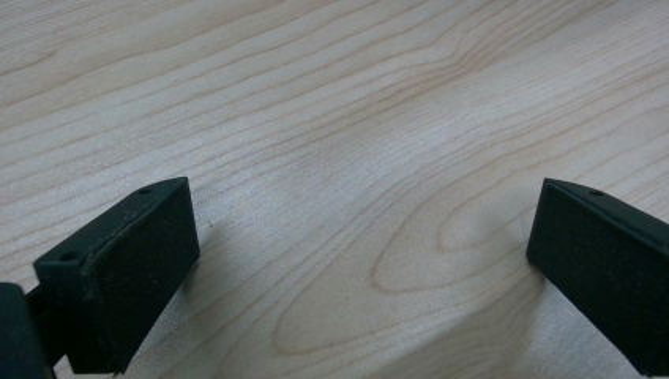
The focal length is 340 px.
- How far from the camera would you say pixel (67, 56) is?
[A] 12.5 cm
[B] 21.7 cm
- A
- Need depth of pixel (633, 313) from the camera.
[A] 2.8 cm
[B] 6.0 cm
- B
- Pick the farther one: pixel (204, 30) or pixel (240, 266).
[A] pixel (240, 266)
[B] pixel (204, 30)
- B
